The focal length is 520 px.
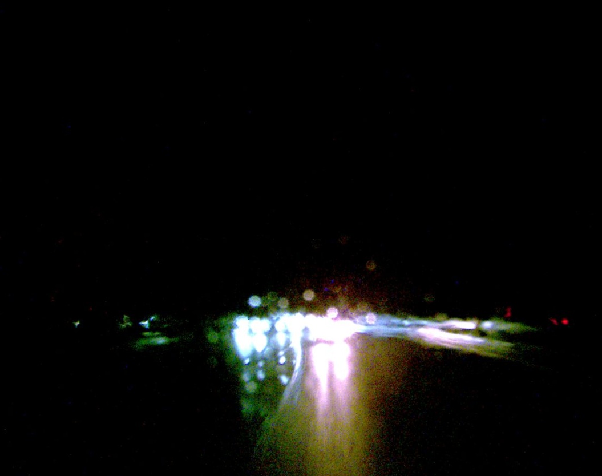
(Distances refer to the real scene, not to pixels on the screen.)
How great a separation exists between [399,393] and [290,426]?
130 inches

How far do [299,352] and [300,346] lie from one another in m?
4.75

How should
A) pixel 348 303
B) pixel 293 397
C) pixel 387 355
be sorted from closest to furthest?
pixel 293 397 < pixel 387 355 < pixel 348 303

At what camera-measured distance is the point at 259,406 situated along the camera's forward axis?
965cm

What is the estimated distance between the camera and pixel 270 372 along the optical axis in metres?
14.9

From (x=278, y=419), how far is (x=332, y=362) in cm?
930

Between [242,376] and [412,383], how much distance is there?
5436 mm

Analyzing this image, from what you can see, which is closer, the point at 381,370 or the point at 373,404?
the point at 373,404

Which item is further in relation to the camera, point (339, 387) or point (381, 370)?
point (381, 370)

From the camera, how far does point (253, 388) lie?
39.5 feet

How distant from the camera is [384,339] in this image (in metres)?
27.5

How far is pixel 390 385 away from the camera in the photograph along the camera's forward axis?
1117cm

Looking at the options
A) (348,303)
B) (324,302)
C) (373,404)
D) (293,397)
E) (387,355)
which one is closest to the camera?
(373,404)

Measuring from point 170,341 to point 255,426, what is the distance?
2836 centimetres

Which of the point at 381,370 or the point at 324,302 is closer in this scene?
the point at 381,370

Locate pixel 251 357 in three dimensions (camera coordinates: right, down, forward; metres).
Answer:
(-2.09, 4.94, 21.56)

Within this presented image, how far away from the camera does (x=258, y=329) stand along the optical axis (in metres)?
47.8

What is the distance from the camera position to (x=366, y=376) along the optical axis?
12766 mm

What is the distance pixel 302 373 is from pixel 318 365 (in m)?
1.99

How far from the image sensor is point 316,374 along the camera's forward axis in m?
14.1

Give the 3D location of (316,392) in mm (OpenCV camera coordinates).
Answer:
(306, 3240, 10660)

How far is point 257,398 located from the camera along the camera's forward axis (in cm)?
1058

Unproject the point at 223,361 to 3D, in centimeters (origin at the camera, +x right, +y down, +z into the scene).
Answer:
(-302, 479, 2009)
